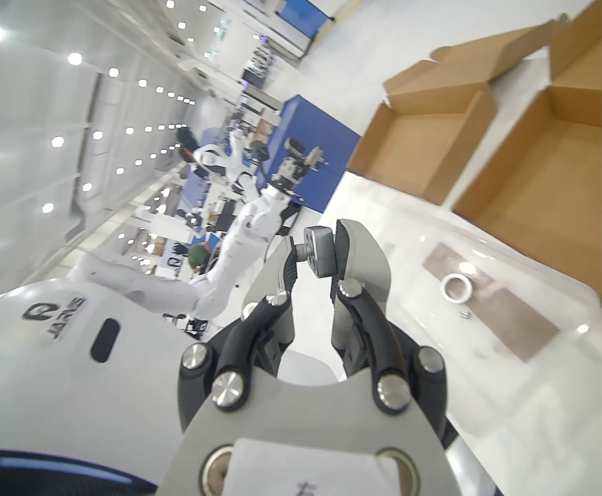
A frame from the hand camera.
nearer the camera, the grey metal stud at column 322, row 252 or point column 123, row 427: grey metal stud at column 322, row 252
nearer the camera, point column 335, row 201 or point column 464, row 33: point column 335, row 201
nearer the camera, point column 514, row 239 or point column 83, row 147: point column 514, row 239
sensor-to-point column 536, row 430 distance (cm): 24
